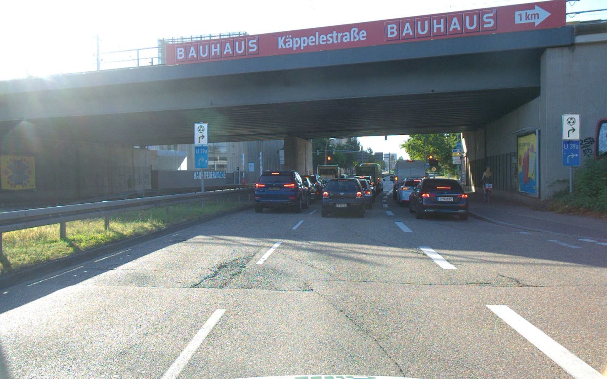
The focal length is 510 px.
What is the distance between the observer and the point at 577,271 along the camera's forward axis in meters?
8.20

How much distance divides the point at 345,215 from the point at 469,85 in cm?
866

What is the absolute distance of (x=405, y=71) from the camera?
23.8 metres

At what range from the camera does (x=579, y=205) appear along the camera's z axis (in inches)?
681

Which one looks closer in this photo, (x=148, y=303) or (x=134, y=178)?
(x=148, y=303)

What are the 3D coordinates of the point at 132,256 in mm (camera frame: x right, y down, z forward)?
(-3302, 1253, 9586)

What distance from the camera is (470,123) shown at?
41128 millimetres

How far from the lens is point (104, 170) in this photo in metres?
50.3

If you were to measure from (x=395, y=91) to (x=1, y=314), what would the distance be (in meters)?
20.7

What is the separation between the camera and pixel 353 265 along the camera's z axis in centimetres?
892

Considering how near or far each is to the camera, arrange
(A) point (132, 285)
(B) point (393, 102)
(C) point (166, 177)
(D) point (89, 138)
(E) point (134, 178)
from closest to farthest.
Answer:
(A) point (132, 285) → (B) point (393, 102) → (D) point (89, 138) → (E) point (134, 178) → (C) point (166, 177)

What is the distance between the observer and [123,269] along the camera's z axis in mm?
8211

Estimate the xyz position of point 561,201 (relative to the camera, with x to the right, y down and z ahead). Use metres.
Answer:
(9.06, 0.52, 18.27)

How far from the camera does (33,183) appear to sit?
40.6 metres

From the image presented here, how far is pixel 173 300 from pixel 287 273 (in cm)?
221

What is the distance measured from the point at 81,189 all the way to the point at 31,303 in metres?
44.0

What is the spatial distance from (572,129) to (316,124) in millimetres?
21341

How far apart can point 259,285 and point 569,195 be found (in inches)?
586

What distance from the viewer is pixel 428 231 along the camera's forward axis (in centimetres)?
1422

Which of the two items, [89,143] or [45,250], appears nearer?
[45,250]

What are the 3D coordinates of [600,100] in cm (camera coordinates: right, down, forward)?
(1120, -313, 1959)

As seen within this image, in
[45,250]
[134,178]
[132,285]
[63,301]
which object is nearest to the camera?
[63,301]

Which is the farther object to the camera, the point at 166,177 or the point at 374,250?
the point at 166,177
